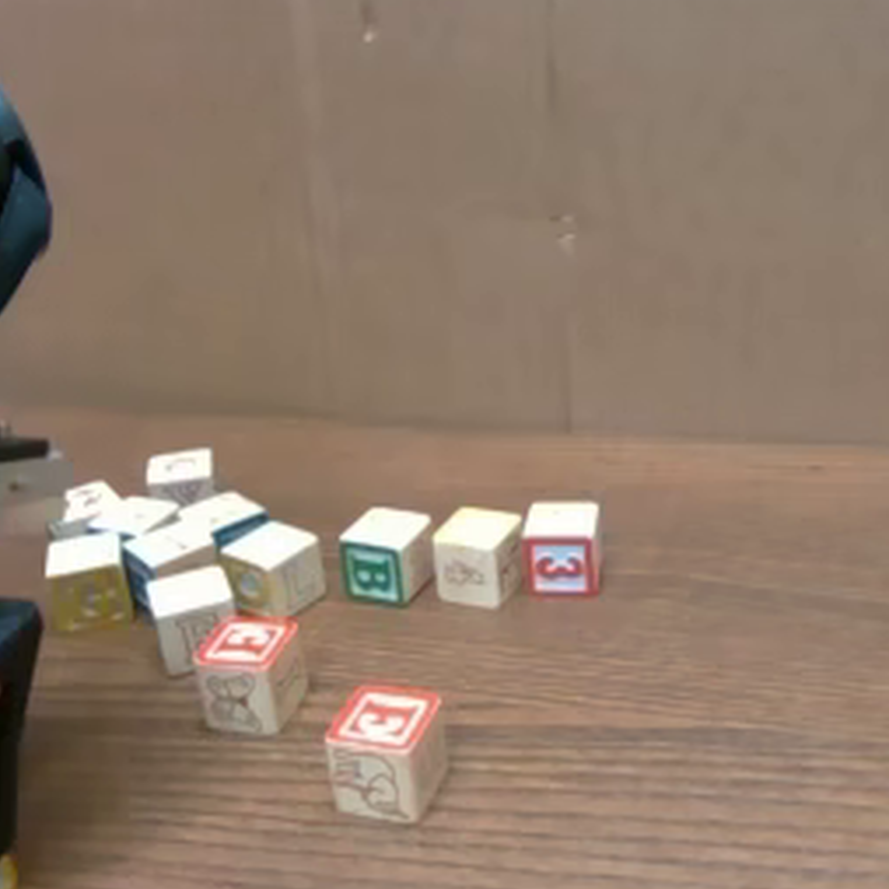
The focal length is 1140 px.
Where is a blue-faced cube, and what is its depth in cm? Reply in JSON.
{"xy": [386, 540], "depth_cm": 48.3}
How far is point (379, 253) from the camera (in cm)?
63.1
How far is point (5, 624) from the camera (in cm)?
31.5
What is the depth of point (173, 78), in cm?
61.6
